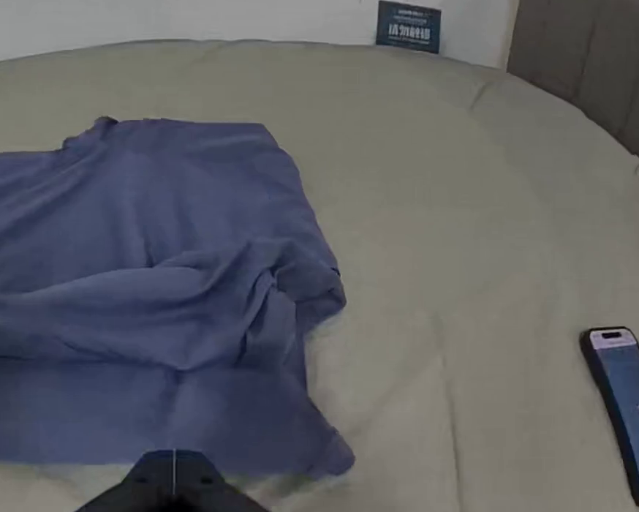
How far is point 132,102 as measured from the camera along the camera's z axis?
53.3cm

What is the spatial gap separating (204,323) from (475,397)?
18.3 centimetres

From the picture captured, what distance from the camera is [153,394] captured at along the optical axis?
0.207 m

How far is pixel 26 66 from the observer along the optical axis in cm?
71.5

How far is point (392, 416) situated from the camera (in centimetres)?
23.9

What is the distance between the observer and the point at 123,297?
226 mm

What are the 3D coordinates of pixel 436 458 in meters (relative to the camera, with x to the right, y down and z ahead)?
(0.075, 0.113, 0.223)

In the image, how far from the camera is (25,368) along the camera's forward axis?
19.8cm

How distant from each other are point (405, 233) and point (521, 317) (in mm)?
123

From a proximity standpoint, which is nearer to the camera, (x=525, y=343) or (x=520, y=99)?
(x=525, y=343)

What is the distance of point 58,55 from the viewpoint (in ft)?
2.605

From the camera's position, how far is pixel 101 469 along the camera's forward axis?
0.581 ft

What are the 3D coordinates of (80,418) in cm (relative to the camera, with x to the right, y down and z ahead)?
(-12.6, 9.1, 18.8)

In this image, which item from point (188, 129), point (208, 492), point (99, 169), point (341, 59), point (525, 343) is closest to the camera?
point (208, 492)

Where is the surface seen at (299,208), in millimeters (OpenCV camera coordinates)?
(-16, -40, 354)

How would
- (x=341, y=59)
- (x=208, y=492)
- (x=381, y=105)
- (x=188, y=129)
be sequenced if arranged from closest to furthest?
(x=208, y=492)
(x=188, y=129)
(x=381, y=105)
(x=341, y=59)

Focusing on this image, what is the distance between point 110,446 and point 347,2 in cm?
109.8

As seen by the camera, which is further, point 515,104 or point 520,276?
point 515,104

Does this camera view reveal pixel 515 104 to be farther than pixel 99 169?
Yes

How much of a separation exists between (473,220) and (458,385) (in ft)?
0.630

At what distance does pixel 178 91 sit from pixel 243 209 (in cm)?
35.5

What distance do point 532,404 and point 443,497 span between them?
0.328 ft

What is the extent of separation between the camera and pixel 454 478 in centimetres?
21.6
